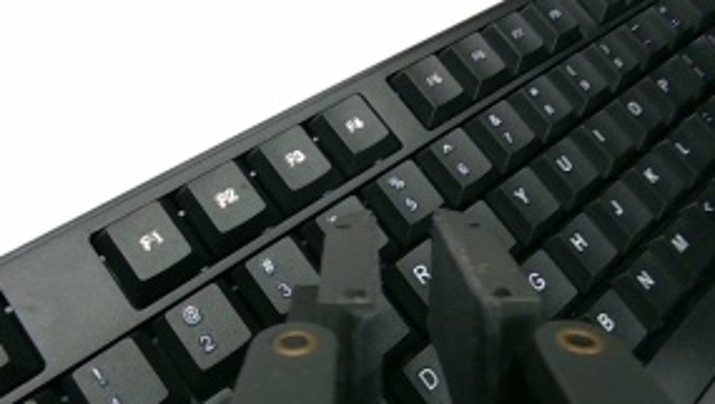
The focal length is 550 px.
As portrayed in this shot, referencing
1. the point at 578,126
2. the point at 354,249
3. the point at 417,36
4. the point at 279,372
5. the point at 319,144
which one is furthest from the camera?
the point at 417,36

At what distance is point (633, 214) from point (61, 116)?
158 mm

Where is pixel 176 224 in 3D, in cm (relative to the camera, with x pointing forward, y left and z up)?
(11.7, 3.9, -0.5)

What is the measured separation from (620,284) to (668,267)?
0.018m

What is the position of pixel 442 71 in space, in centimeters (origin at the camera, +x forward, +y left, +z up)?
(15.3, -2.4, 3.6)

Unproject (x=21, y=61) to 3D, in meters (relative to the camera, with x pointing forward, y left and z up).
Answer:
(0.149, 0.092, 0.038)

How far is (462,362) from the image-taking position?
3.14 inches

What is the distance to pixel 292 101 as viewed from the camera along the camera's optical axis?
166 millimetres

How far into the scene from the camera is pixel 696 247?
0.501ft

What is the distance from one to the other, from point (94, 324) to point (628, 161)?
5.93 inches

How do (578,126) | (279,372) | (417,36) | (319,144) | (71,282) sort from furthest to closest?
(417,36) > (578,126) > (319,144) > (71,282) > (279,372)

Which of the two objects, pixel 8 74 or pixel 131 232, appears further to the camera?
pixel 8 74

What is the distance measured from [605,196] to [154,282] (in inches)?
4.70

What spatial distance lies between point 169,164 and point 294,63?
0.171 feet

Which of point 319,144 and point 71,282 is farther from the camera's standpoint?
point 319,144

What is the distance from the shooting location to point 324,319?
7.1 centimetres

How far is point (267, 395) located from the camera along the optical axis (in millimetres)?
58

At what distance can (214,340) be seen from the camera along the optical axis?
10.8cm

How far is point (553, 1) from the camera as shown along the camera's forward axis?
0.180m

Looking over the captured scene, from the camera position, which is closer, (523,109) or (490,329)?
(490,329)

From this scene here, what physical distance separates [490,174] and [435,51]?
1.66 inches

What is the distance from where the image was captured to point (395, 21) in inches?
7.54

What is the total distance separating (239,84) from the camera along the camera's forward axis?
0.536 ft
